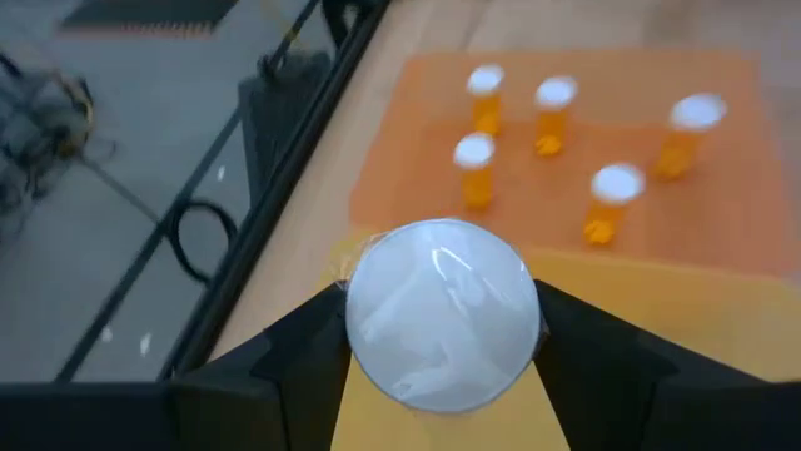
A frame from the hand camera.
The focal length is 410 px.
How wide do my fingers need to spread to hold the white cap @ (618, 181)?
Options: 56 mm | 30 mm | 16 mm
Answer:
30 mm
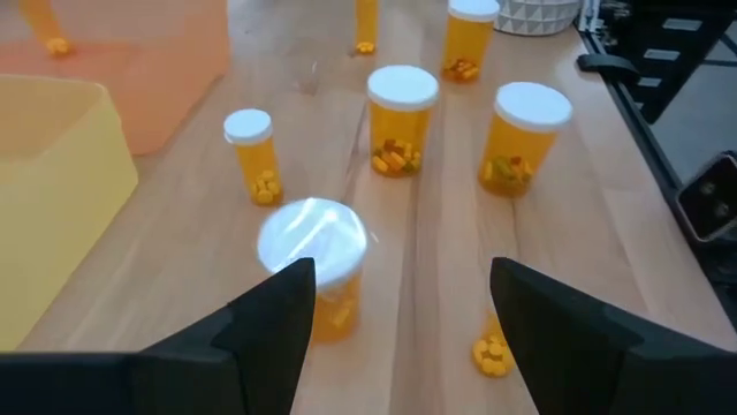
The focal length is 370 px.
How wide do my fingers need to spread to hold the small bottle @ (403, 85)?
Options: 19 mm | 73 mm | 37 mm | 144 mm
Answer:
37 mm
